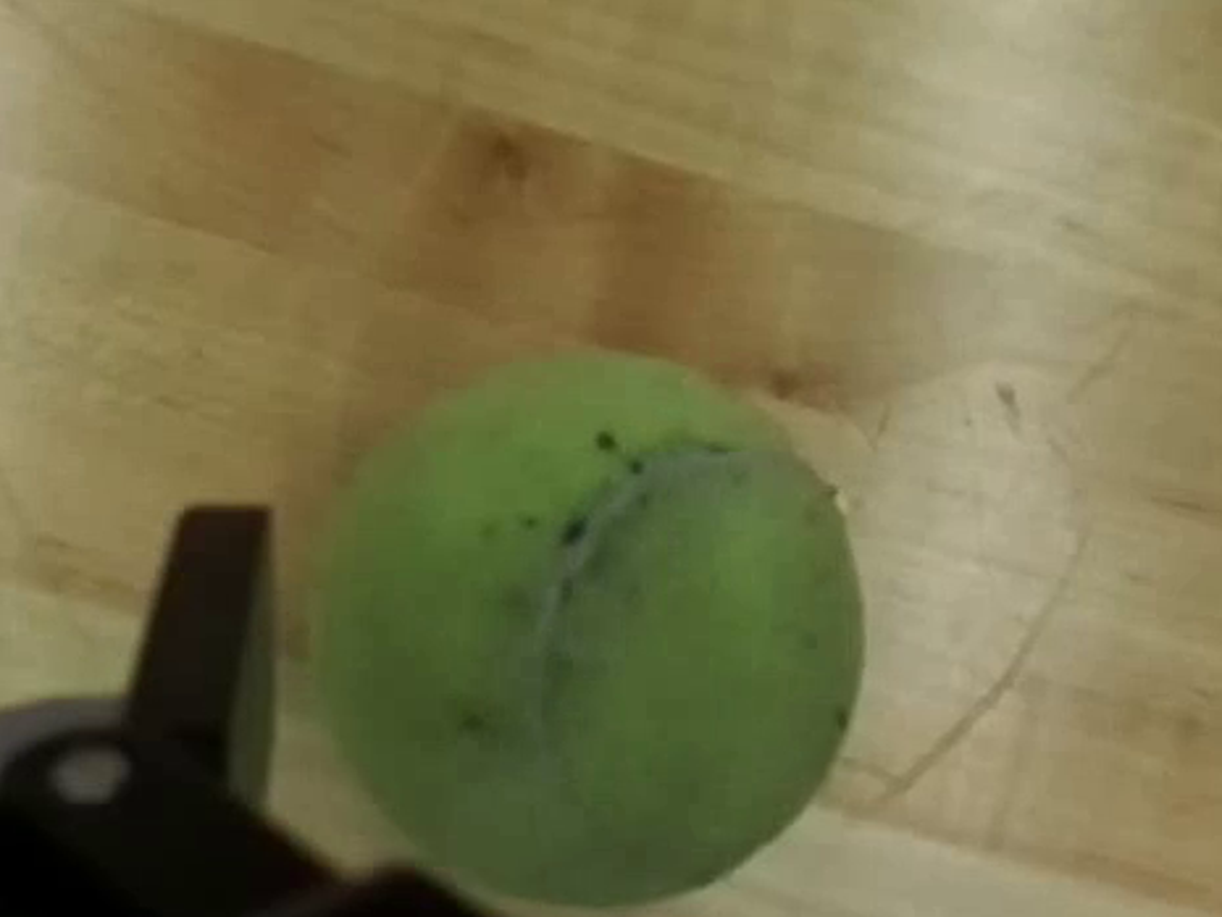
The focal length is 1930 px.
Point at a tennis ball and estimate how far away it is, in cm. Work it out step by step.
Pixel: (592, 610)
Edge pixels: (587, 356), (587, 905)
Size in the image = 905 - 356 = 549 px
Physical size ≈ 6.4 cm
Distance from the camera = focal length × physical size / size in the image = 1930 × 6.4 / 549 = 22.5 cm
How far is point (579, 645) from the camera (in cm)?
20.8
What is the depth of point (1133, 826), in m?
0.271
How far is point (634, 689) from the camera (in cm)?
20.8
